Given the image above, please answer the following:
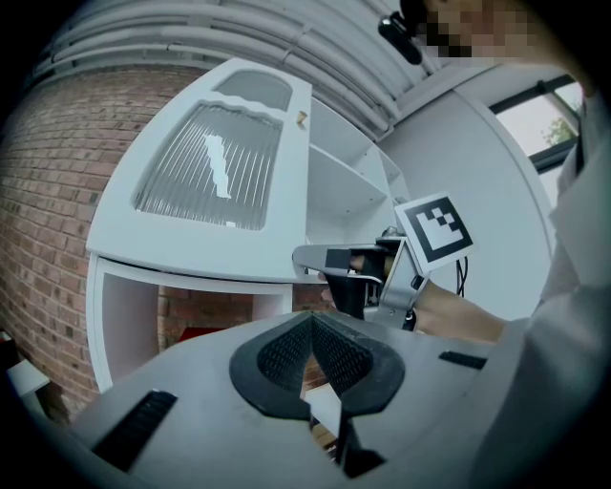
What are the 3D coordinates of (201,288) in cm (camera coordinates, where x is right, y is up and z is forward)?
(-13.0, -5.7, 14.9)

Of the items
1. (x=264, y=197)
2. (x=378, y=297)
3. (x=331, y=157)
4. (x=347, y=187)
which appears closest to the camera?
(x=378, y=297)

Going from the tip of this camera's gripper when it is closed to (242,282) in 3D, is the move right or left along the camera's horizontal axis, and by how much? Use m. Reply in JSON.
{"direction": "left", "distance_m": 0.093}

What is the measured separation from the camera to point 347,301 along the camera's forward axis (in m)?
0.186

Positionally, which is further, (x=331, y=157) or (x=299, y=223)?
(x=331, y=157)

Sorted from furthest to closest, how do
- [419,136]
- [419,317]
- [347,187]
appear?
[419,136] → [347,187] → [419,317]

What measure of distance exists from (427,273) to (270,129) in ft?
1.107

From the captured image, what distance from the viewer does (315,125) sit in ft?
1.689

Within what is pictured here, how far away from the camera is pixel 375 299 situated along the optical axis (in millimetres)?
174

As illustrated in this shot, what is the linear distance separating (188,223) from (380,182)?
2.105ft

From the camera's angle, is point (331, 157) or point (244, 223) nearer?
point (244, 223)

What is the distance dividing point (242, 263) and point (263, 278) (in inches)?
1.28

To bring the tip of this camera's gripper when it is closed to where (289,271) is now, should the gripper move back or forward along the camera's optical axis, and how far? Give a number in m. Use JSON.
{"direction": "forward", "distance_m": 0.088}

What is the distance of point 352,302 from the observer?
0.596 feet

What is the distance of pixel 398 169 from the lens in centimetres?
71.7

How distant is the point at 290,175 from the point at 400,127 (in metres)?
1.614

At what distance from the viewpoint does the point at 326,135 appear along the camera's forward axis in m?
0.558

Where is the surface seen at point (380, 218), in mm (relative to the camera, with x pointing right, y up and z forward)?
(282, 94, 520)

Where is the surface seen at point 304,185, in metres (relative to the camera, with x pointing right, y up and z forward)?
(-0.006, 0.100, 0.243)

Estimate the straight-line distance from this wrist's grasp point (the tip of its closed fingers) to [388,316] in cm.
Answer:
7.2

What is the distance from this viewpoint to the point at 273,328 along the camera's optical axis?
0.082 meters

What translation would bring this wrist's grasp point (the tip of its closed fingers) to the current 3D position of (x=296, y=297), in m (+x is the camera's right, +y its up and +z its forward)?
(-0.051, -0.159, 0.423)

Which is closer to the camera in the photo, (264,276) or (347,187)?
(264,276)

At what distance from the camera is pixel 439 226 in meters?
0.099

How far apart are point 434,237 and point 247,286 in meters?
0.213

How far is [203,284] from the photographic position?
0.494 ft

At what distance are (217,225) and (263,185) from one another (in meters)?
0.094
